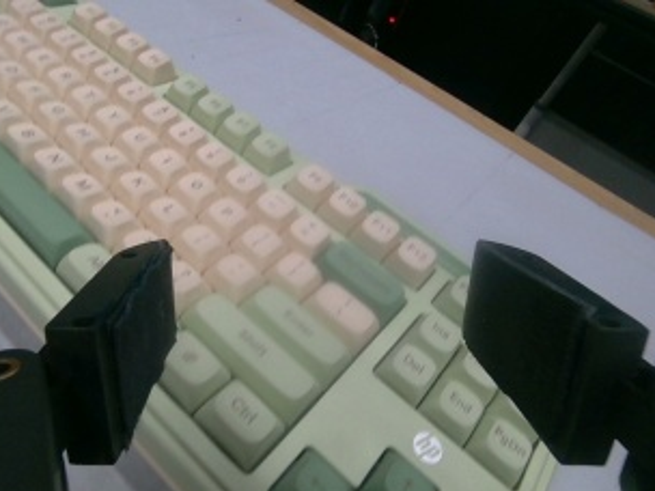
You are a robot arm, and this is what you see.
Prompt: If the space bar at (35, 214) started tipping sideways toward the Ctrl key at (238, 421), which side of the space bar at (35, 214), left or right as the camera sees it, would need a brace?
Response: Right

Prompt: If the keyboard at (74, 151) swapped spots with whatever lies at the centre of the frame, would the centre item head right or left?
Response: Left

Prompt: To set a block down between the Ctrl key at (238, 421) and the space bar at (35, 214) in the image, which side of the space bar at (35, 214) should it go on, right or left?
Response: Right

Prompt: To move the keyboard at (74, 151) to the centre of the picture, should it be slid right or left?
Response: Right

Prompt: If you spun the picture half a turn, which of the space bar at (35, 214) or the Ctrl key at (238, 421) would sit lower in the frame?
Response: The space bar

